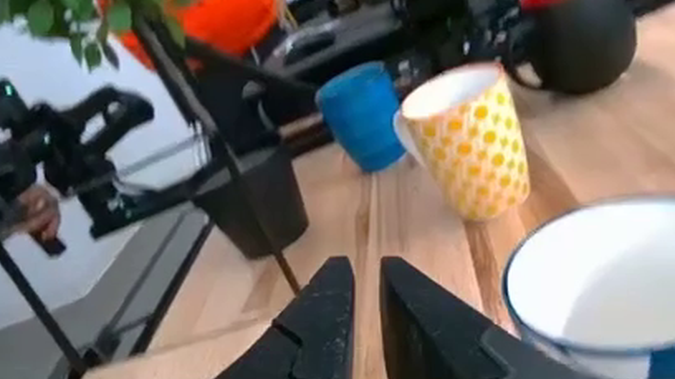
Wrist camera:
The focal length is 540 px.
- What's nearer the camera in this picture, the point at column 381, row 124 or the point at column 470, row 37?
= point at column 381, row 124
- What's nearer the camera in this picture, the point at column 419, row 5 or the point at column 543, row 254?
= point at column 543, row 254
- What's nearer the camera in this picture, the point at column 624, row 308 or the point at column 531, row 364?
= point at column 531, row 364
